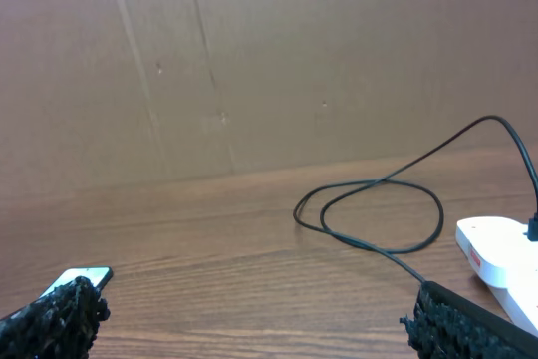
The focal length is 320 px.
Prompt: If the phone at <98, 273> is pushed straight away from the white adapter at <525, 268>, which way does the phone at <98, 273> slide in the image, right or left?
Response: Left

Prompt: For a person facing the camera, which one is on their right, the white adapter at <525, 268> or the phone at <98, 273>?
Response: The phone

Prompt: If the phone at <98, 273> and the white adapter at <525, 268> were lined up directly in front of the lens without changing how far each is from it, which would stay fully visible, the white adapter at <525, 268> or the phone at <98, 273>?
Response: The white adapter

